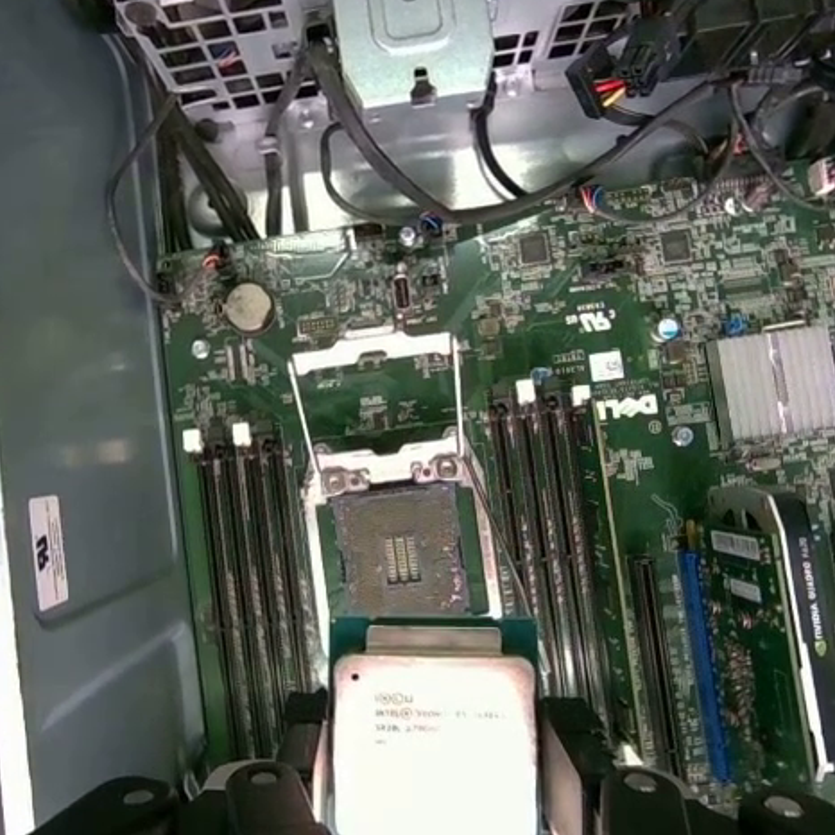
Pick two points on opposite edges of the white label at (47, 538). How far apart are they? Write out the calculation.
Actual span ≈ 3.1 cm
Edges: (44, 497), (53, 608)
Span in the image = √((53 - 44)² + (608 - 497)²) = 111 px
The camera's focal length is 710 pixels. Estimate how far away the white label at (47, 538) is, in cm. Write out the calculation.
Distance = focal length × actual span / span in the image = 710 × 3.1 / 111 = 19.8 cm
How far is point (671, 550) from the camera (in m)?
0.289
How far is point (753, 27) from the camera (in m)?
0.230
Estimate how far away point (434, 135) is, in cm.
31.8
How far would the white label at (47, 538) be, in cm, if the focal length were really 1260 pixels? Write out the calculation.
Distance = focal length × actual span / span in the image = 1260 × 3.1 / 111 = 35.2 cm
